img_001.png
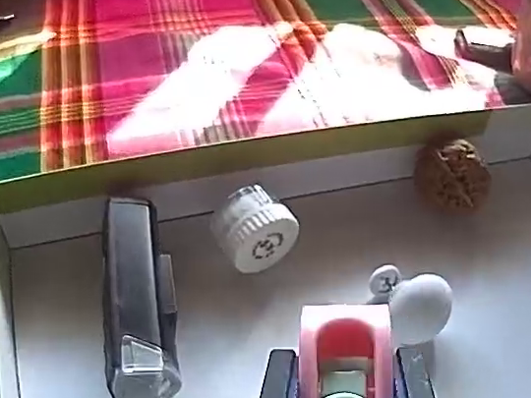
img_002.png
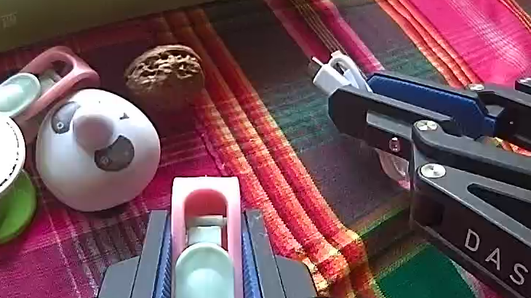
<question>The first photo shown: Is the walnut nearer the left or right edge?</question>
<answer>right</answer>
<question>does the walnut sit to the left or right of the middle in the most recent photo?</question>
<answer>left</answer>
